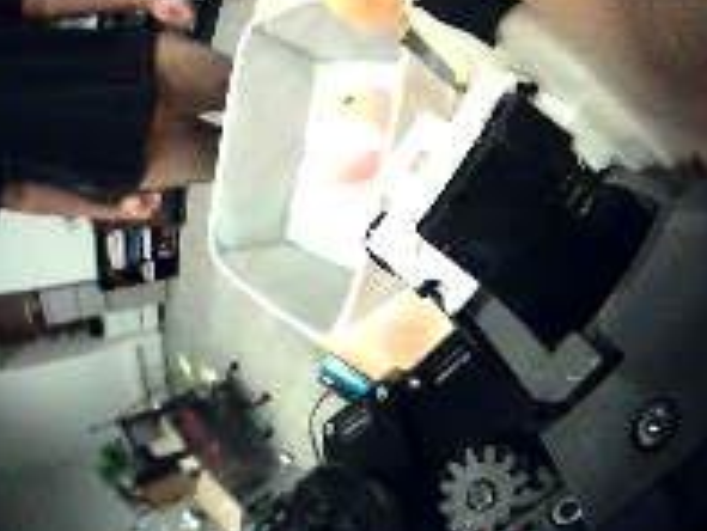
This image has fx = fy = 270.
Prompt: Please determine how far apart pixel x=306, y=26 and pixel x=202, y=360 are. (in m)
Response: 3.03

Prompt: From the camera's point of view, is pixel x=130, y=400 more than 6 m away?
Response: no

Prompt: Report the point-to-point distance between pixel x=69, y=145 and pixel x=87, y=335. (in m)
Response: 3.18

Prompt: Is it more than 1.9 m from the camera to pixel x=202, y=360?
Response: yes

